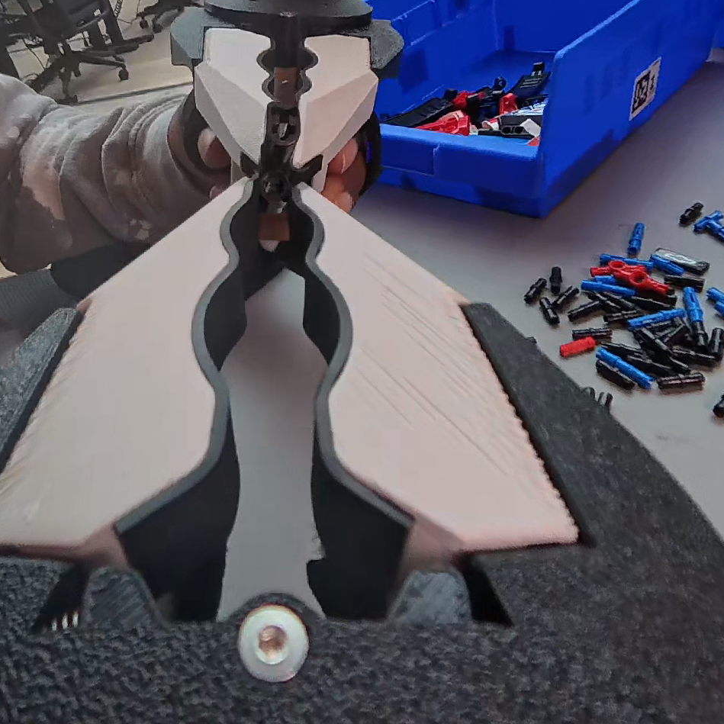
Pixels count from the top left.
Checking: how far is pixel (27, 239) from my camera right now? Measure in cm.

Pixel (27, 239) sits about 38.9 cm away.

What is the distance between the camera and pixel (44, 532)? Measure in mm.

65 mm from the camera.

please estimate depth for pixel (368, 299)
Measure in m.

Pixel (368, 299) sits about 0.098 m away.

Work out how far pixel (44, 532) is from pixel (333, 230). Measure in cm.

Best guess: 7.0 cm.

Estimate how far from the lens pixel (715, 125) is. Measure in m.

Estimated at 0.418 m.

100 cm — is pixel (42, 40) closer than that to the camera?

no

